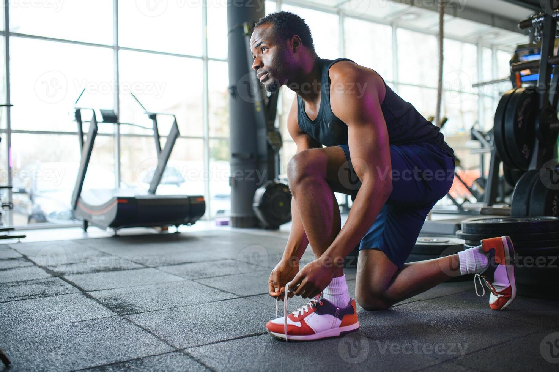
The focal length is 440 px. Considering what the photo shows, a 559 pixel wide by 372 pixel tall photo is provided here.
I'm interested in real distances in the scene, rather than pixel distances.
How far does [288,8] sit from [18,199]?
5.45 metres

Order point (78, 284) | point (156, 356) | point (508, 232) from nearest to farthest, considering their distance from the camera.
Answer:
point (156, 356)
point (508, 232)
point (78, 284)

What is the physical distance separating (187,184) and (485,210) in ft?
16.2

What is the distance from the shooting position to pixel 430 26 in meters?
9.59

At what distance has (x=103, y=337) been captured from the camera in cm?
134

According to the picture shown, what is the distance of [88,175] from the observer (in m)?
6.52

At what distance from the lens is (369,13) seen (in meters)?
8.70

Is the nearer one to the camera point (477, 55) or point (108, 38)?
point (108, 38)

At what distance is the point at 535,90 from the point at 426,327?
7.14 ft

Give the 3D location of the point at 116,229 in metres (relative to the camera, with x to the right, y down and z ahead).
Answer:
(-1.72, 0.46, 4.62)

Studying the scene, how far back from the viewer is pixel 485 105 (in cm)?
1073

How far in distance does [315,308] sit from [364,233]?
0.97 feet

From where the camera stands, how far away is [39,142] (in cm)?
601

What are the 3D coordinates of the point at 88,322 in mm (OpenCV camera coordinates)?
(-665, 473, 1523)

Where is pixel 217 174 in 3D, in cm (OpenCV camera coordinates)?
(-104, -20, 733)

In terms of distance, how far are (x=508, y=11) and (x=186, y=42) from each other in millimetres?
7587

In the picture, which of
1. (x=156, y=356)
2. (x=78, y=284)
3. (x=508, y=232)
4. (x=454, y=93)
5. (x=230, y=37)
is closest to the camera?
(x=156, y=356)

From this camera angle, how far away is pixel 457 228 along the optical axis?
383cm

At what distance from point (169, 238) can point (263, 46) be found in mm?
3388

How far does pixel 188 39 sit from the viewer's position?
7.09 m

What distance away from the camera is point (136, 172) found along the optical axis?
6.75 m

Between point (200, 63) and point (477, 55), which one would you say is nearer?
point (200, 63)
